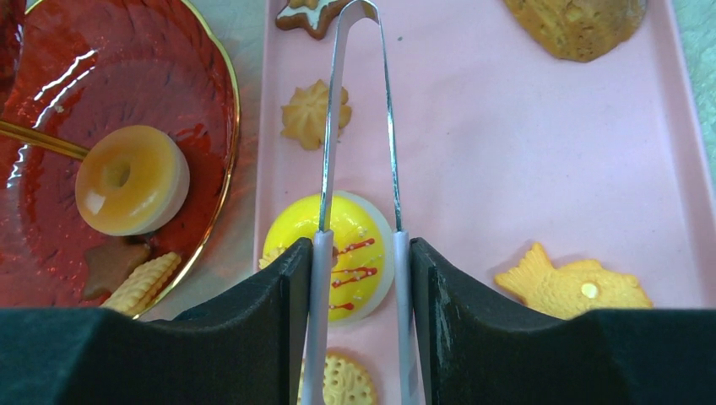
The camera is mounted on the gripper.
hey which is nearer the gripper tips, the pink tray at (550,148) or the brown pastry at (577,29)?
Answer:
the pink tray
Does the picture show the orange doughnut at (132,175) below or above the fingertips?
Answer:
above
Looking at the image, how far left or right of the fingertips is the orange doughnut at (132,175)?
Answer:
left 131 millimetres
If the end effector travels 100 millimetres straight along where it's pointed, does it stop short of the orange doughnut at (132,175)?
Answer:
no
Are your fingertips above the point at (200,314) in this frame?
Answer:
yes
